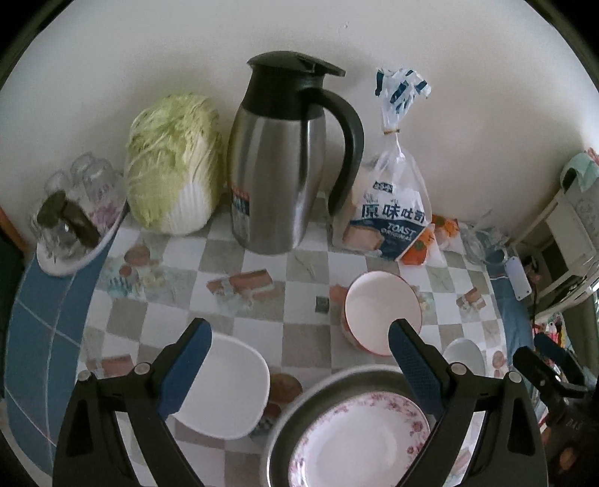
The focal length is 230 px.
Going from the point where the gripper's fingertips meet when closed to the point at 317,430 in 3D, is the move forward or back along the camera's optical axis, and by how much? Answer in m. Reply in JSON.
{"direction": "forward", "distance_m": 0.063}

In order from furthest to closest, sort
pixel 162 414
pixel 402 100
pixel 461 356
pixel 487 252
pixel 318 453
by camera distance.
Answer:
pixel 487 252 > pixel 461 356 > pixel 402 100 > pixel 318 453 > pixel 162 414

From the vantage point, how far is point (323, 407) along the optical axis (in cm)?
20.0

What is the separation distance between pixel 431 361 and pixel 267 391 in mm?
180

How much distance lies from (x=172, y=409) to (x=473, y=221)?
69.3 centimetres

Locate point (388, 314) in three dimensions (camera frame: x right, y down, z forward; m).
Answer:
(0.130, 0.082, 0.306)

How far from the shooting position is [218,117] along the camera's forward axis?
234 millimetres

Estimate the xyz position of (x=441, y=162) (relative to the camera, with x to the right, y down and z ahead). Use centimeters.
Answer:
(28.5, -18.9, 36.7)

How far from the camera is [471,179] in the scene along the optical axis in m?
0.38

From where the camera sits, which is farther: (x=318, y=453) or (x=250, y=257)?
(x=250, y=257)

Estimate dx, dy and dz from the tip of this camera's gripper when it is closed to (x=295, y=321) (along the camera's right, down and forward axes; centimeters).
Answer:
(-0.4, 5.3, 17.6)

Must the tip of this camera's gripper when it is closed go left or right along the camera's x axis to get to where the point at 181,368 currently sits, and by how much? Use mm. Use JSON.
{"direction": "left", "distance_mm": 45}

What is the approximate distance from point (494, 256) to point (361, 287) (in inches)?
14.50

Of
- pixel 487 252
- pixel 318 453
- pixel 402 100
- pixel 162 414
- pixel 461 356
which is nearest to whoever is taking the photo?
pixel 162 414

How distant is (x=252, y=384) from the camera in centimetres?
20.6

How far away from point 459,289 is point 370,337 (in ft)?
0.84

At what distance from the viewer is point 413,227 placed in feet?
0.99

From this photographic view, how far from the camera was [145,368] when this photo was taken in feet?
0.21

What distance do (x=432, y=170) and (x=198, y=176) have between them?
42.4 cm

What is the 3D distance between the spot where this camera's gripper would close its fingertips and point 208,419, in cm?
16.7

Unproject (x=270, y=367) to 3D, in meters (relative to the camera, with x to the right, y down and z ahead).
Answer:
(-0.035, 0.141, 0.269)

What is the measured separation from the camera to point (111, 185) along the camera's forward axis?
0.33 meters

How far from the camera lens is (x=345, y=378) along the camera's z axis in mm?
218

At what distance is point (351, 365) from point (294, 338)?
87 millimetres

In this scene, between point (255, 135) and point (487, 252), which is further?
point (487, 252)

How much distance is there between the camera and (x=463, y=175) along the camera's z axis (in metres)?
0.38

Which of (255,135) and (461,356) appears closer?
(255,135)
